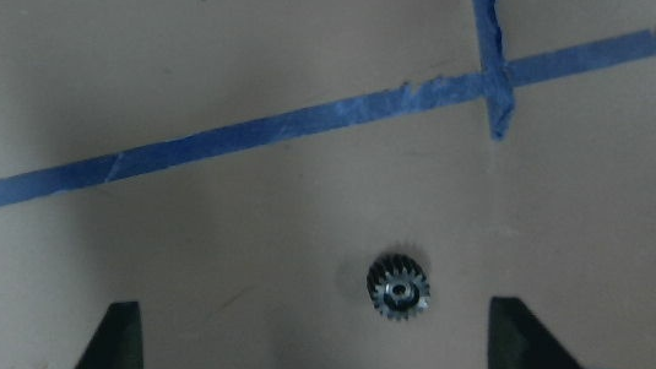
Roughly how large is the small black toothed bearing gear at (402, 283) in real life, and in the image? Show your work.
True size: about 2.0 cm
Edges: (372, 298), (424, 273)
Apparent size = sqrt((424 - 372)^2 + (298 - 273)^2) = 58 px
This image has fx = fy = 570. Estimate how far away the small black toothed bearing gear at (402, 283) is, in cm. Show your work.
Distance from the camera = focal length * true size / apparent size = 570 * 2.0 / 58 = 19.7 cm
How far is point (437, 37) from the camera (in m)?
0.18
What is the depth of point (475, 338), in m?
0.20
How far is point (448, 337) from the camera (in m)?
0.20
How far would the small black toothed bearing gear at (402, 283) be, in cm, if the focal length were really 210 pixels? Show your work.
Distance from the camera = focal length * true size / apparent size = 210 * 2.0 / 58 = 7.2 cm
